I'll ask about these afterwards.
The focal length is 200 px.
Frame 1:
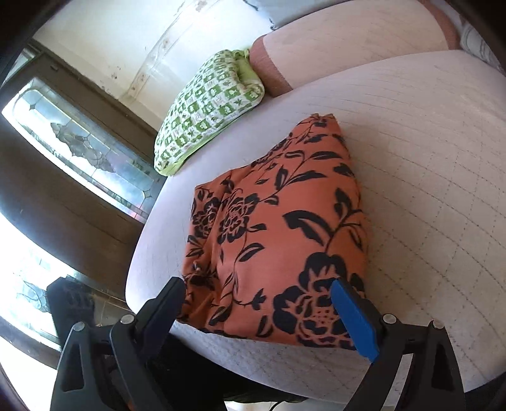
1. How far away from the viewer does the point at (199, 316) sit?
19.0cm.
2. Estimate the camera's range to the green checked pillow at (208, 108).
51.4cm.
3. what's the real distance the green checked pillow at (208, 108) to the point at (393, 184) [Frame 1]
54.5cm.
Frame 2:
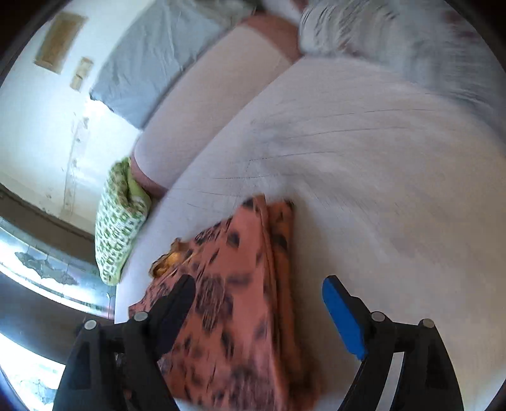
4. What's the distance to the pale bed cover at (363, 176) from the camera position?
16.9cm.
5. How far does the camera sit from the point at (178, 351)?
21.3cm.
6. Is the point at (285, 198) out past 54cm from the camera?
No.
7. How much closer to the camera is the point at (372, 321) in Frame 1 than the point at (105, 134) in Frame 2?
60.7cm.
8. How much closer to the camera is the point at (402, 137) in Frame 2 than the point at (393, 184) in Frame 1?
3.1cm.
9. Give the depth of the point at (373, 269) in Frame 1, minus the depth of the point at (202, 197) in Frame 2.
-23.9cm.
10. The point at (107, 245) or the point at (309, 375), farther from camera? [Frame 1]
The point at (107, 245).
